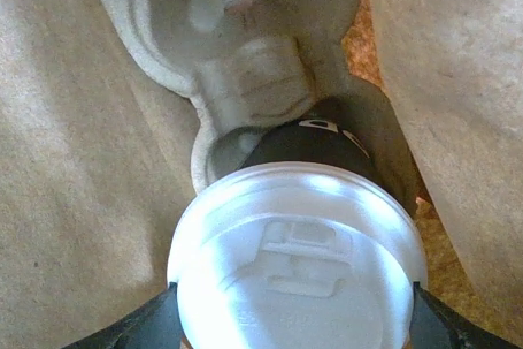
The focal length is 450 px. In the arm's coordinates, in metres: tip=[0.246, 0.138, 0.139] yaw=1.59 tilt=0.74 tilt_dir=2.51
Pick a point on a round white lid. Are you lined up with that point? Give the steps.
Round white lid: at (295, 263)
Where the gripper would land if lowered vertically: (294, 302)
Error right in the image ≈ -0.004 m
Error up in the image ≈ 0.017 m
Image right, in the arm's axes = (cos(yaw), sin(yaw)) = (cos(1.59), sin(1.59)) = (-0.019, 1.000)
Image up, in the arm's axes = (-sin(yaw), cos(yaw)) = (-1.000, -0.019)
Move = error right * image right + error up * image up = -0.004 * (-0.019, 1.000) + 0.017 * (-1.000, -0.019) = (-0.017, -0.004) m
Goal = tip + move = (0.246, 0.138) + (-0.017, -0.004) = (0.229, 0.134) m
Length of the move = sqrt((-0.017)^2 + (-0.004)^2) = 0.017 m
Lined up (within 0.02 m)? 0.017 < 0.02, so yes
